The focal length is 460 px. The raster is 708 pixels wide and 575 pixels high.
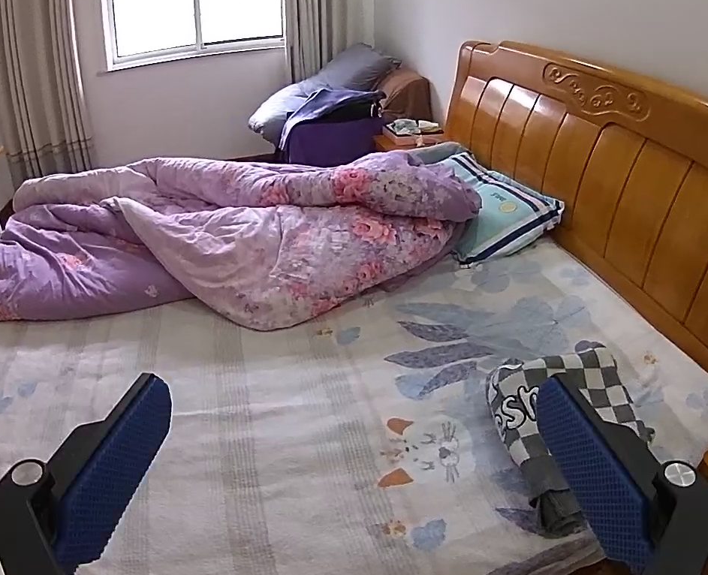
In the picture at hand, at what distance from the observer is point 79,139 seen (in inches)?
106.39

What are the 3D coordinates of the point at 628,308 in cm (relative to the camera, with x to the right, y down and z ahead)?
(73.1, 7.0, 107.4)

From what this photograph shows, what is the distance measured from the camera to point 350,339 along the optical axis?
42.00 inches

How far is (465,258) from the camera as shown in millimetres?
1311

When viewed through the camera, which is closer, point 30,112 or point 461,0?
point 461,0

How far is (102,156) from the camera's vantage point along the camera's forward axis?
9.394ft

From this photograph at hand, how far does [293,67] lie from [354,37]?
0.52 metres

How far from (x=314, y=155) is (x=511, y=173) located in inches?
44.25

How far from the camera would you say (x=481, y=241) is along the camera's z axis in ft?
4.36

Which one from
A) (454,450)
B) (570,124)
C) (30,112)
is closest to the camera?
(454,450)

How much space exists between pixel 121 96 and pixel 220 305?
2.46m

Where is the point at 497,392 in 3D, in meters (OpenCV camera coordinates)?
(0.273, 0.205, 0.837)

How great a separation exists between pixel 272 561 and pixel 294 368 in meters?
0.45

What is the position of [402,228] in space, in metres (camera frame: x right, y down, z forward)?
(0.131, -0.157, 1.221)

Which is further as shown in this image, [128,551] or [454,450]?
[454,450]

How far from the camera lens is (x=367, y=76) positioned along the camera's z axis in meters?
2.53

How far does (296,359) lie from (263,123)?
1960 mm

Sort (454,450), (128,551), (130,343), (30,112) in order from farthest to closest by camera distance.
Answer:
(30,112)
(130,343)
(454,450)
(128,551)

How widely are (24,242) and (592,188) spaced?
1.78 meters

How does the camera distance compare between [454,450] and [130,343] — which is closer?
[454,450]

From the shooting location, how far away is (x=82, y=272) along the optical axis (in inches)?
44.98

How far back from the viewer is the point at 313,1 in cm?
269.7

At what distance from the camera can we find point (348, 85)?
2.49 meters
